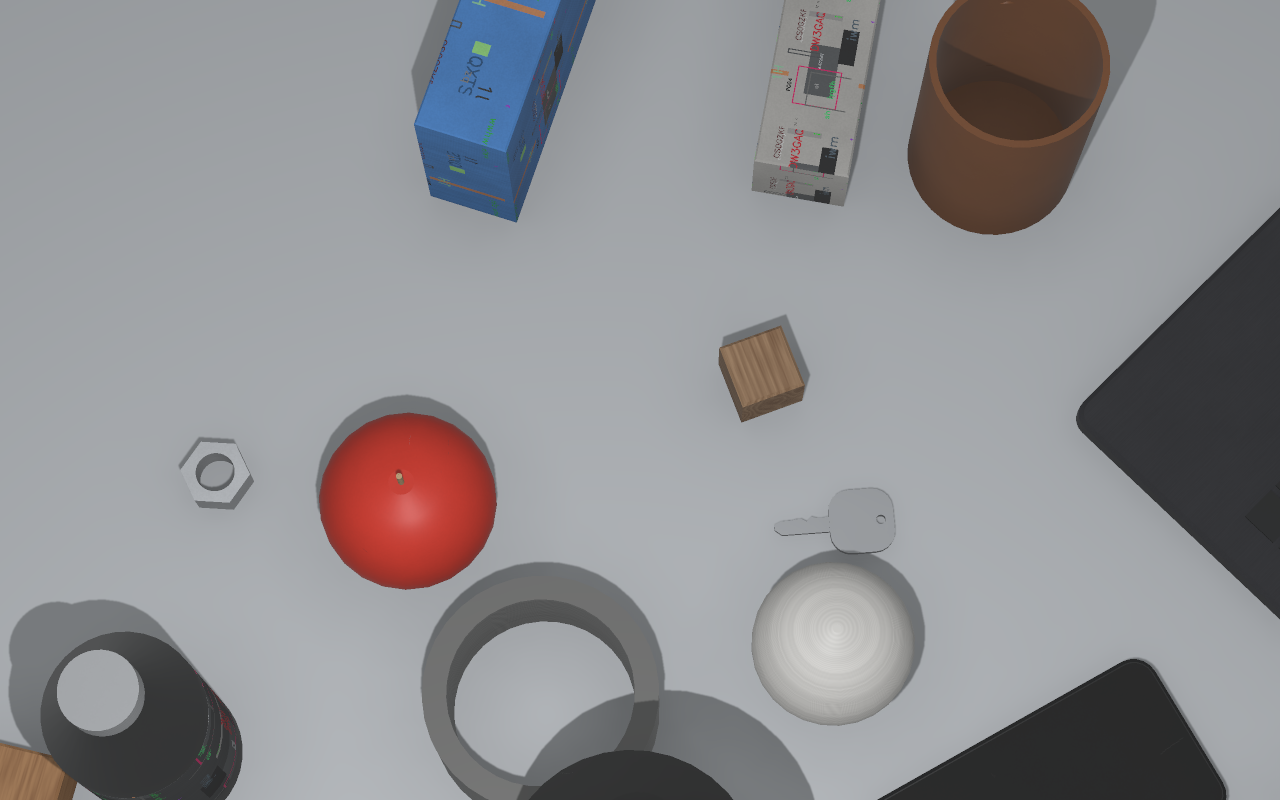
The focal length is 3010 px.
Query: Tell me how far into the scene the key at (850,522) sits, measured from the camera.
Result: 127 centimetres
Query: Tell me how far into the scene the nut at (206,458) sits, measured from the camera.
Result: 128 centimetres
Query: How far back from the lens is the block at (761,373)?
Result: 127 centimetres
Query: If you measured straight from the block at (761,373) to the nut at (206,458) with a ruler, what would you get?
Result: 24 centimetres
Query: So how far away from us is the point at (1069,725) in this picture?
Result: 125 centimetres
Query: Compute the depth of the point at (862,100) in camera coordinates.
Result: 128 centimetres
